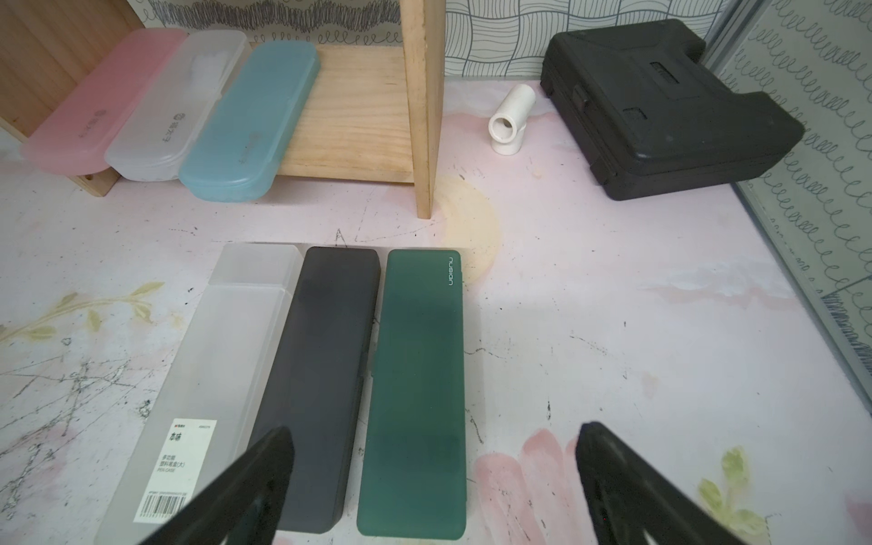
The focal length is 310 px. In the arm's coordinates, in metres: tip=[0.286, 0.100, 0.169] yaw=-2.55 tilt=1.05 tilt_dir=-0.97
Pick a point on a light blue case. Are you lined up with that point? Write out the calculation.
Light blue case: at (228, 169)
Where the gripper would land if lowered straight down: (435, 465)
Error right in the image: about -0.176 m
Error up in the image: about 0.195 m
Image right, in the arm's axes = (cos(yaw), sin(yaw)) = (cos(-2.55), sin(-2.55)) = (-0.830, -0.558)
Image up, in the arm's axes = (-sin(yaw), cos(yaw)) = (0.558, -0.830)
Move = error right * image right + error up * image up = -0.176 * (-0.830, -0.558) + 0.195 * (0.558, -0.830) = (0.255, -0.064) m
New position = tip + move = (0.286, 0.100) + (0.255, -0.064) = (0.541, 0.036) m
Length of the move = sqrt(0.255^2 + (-0.064)^2) = 0.263 m
Lined up (within 0.02 m)? 0.263 >= 0.02, so no
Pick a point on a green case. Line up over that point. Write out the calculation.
Green case: at (413, 481)
Where the gripper would land if lowered straight down: (435, 465)
Error right in the image: about -0.014 m
Error up in the image: about -0.009 m
Image right, in the arm's axes = (cos(yaw), sin(yaw)) = (cos(-2.55), sin(-2.55)) = (-0.830, -0.558)
Image up, in the arm's axes = (-sin(yaw), cos(yaw)) = (0.558, -0.830)
Move = error right * image right + error up * image up = -0.014 * (-0.830, -0.558) + (-0.009) * (0.558, -0.830) = (0.007, 0.015) m
New position = tip + move = (0.286, 0.100) + (0.007, 0.015) = (0.293, 0.115) m
Length of the move = sqrt(0.007^2 + 0.015^2) = 0.017 m
Lined up to begin with (within 0.02 m)? 0.017 < 0.02, so yes
